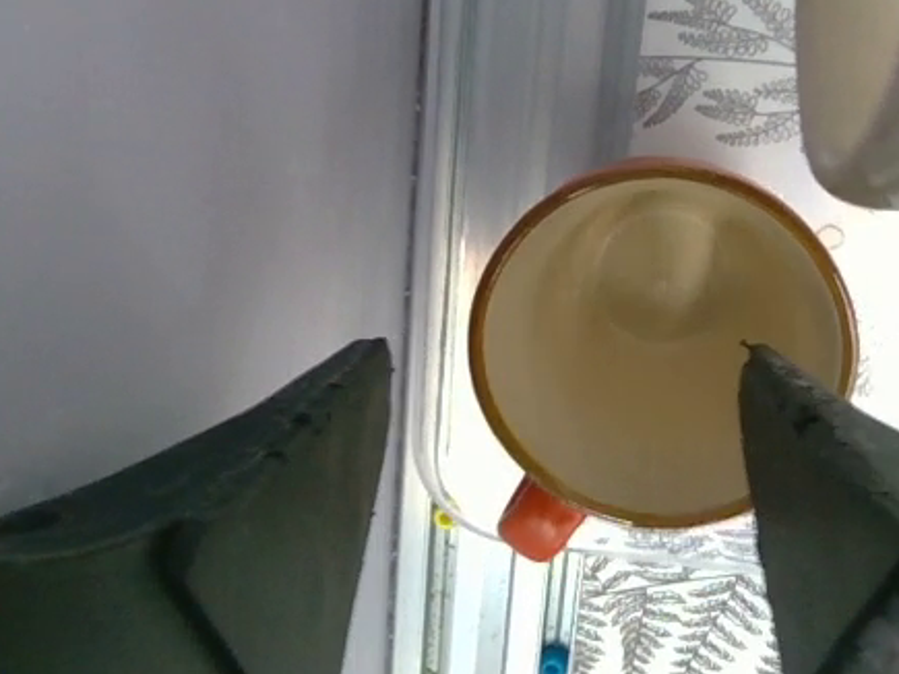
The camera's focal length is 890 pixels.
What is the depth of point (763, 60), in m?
0.19
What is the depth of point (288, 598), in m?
0.10
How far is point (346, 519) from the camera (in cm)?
12.1
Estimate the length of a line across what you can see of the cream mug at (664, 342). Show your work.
True span ≈ 6.4 cm
Endpoints: (474, 385), (849, 301)
Span in pixels = √((849 − 474)² + (385 − 301)²) = 384 px
